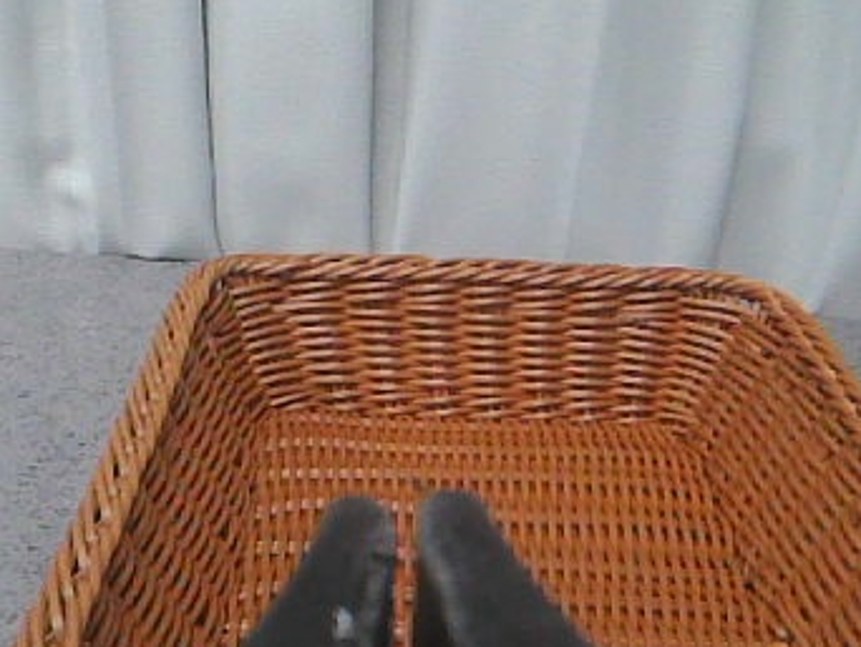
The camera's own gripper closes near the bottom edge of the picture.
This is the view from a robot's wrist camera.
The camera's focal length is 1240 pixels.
How far do the fingertips need to slide left or right to match up with the brown wicker basket at (670, 441)? No need to be exact.
11cm to the right.
How far does the TCP still need to travel forward to reach the level of the brown wicker basket at (670, 441)? No need to be exact.
34cm.
